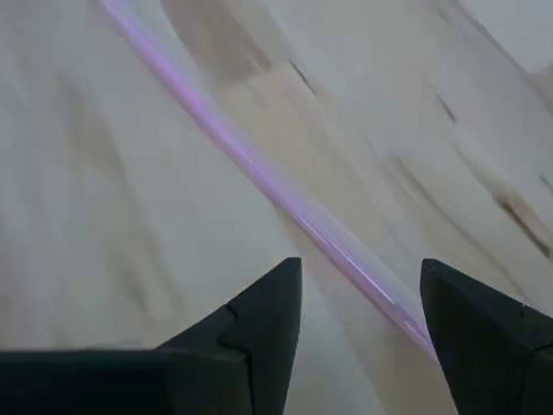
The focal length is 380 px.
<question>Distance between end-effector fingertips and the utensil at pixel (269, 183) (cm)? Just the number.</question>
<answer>5.5</answer>
